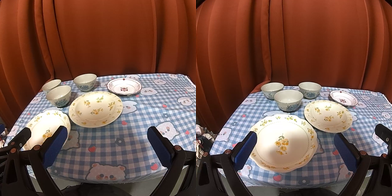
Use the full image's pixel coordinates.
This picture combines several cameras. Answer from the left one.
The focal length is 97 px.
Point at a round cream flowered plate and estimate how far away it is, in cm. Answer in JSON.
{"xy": [95, 108], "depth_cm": 38.6}
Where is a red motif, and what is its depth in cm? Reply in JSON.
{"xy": [124, 86], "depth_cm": 51.6}
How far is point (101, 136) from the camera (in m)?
0.287
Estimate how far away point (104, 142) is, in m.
0.271
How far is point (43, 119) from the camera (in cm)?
32.9
